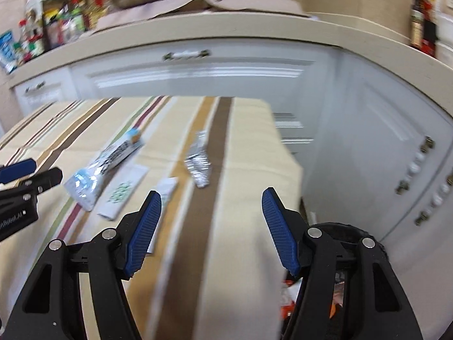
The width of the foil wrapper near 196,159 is 2.8 cm.
